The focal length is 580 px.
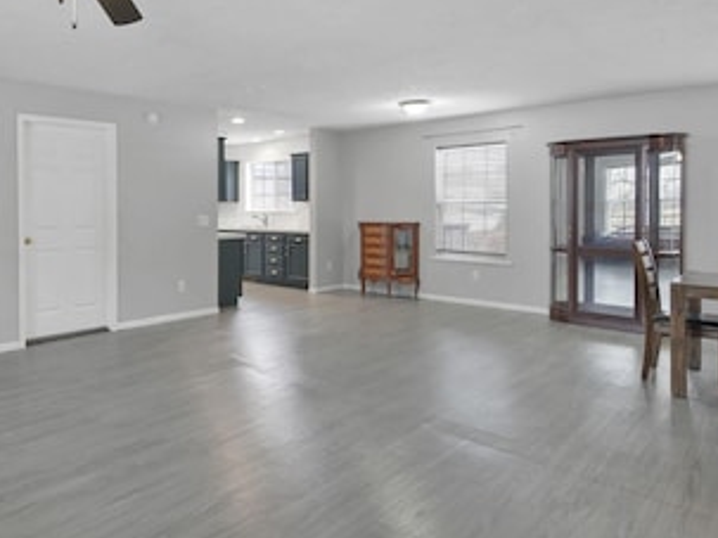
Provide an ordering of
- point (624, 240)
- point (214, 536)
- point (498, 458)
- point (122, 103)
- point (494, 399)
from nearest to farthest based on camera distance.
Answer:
point (214, 536) < point (498, 458) < point (494, 399) < point (122, 103) < point (624, 240)

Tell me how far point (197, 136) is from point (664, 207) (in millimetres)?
4776

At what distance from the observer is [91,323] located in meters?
5.37

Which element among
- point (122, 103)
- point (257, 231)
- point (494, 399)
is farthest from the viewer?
point (257, 231)

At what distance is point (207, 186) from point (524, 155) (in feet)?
12.3

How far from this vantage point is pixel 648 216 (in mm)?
6660

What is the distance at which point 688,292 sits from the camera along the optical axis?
14.2 feet

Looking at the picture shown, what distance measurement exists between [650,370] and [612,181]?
2598 millimetres

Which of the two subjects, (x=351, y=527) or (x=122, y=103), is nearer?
(x=351, y=527)

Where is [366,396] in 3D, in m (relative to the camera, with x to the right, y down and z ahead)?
(-0.03, 0.82, 4.00)

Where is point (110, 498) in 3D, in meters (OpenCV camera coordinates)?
(-1.08, 0.99, 2.38)

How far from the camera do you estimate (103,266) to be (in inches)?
214

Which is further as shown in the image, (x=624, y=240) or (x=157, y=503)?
(x=624, y=240)

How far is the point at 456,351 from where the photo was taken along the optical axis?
5.39 meters

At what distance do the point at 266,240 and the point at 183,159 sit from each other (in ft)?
10.7

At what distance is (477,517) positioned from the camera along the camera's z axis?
261cm

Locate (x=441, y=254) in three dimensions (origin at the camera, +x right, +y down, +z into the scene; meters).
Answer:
(0.94, -0.23, 8.19)

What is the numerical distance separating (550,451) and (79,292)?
4156 millimetres

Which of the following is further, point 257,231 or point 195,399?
point 257,231

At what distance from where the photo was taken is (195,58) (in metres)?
4.09

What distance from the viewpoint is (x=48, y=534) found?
2.09 meters

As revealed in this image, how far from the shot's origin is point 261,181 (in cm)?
979

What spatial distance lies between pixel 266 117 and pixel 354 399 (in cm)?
433
